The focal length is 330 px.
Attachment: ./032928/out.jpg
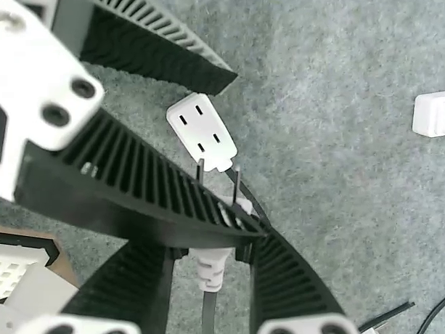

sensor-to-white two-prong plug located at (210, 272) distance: 4.9 inches.
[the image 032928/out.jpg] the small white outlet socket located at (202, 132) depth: 8.7 inches.
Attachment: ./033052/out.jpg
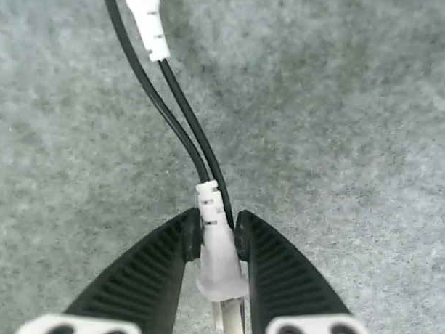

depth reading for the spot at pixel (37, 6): 5.0 inches.
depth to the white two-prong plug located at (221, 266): 4.9 inches.
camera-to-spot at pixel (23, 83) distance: 5.4 inches.
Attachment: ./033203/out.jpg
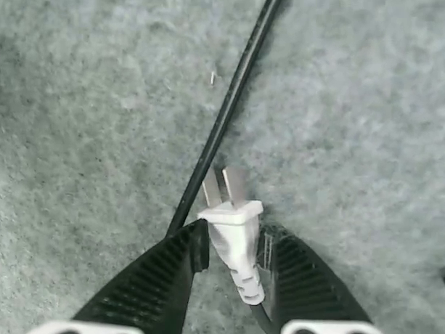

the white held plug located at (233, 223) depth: 4.7 inches.
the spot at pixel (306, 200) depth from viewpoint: 4.9 inches.
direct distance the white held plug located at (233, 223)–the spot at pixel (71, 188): 3.7 inches.
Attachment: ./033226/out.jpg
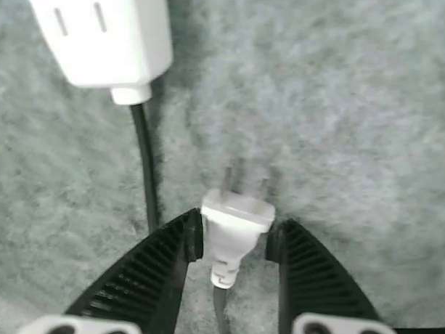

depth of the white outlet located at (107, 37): 3.4 inches.
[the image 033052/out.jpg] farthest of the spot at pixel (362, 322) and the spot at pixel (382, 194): The spot at pixel (362, 322).
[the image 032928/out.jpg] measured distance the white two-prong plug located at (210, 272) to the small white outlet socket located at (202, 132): 4.6 inches.
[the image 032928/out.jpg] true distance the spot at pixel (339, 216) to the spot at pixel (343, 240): 0.9 inches.
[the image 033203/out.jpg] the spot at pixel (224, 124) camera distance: 4.8 inches.
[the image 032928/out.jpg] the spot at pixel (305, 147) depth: 9.9 inches.
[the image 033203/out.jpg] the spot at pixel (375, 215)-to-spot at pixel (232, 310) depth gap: 1.3 inches.
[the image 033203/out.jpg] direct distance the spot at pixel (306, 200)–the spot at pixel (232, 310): 2.6 inches.
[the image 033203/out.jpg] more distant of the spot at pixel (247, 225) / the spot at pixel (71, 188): The spot at pixel (71, 188).
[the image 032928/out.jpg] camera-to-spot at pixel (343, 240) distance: 11.0 inches.
